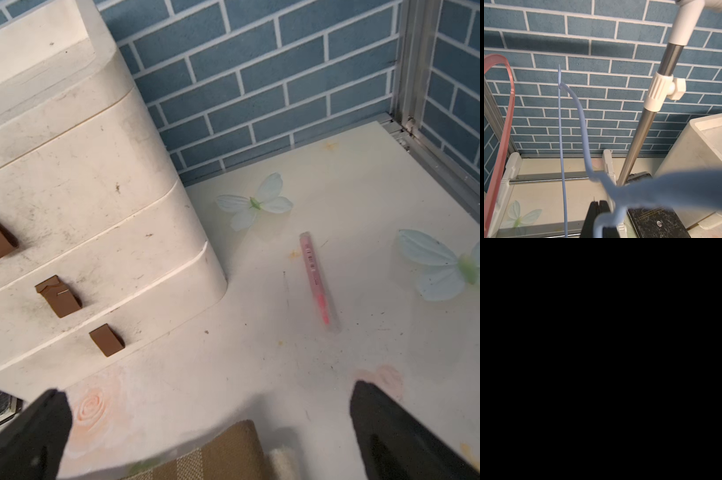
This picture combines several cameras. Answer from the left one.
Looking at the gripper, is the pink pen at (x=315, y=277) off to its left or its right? Right.
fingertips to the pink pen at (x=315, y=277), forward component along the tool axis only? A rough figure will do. 20 centimetres.
